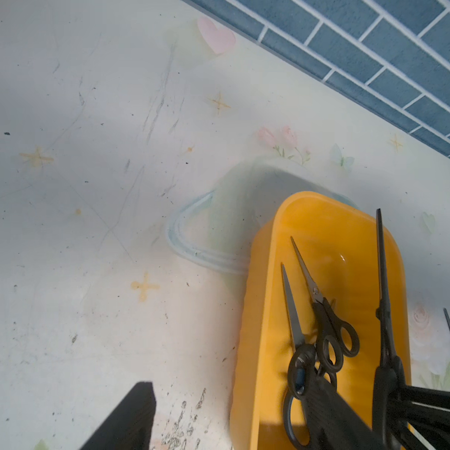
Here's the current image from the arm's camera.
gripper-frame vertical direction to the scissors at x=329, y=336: Down.
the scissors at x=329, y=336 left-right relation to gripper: Right.
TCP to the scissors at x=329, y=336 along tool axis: 131 millimeters.
